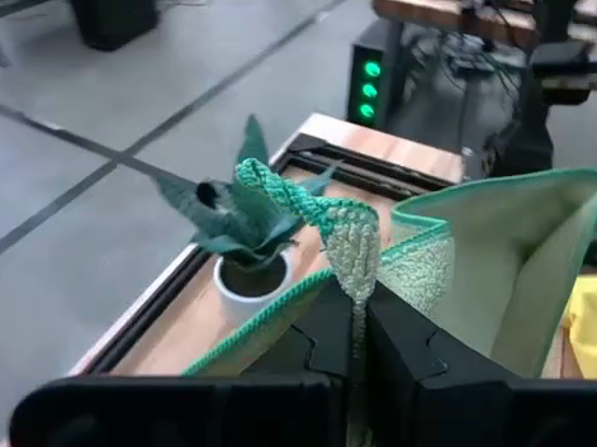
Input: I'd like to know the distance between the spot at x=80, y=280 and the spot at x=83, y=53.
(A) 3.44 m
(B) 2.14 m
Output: B
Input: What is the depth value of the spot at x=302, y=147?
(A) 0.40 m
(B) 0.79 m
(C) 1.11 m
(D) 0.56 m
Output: B
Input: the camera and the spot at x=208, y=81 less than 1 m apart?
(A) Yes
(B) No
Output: B
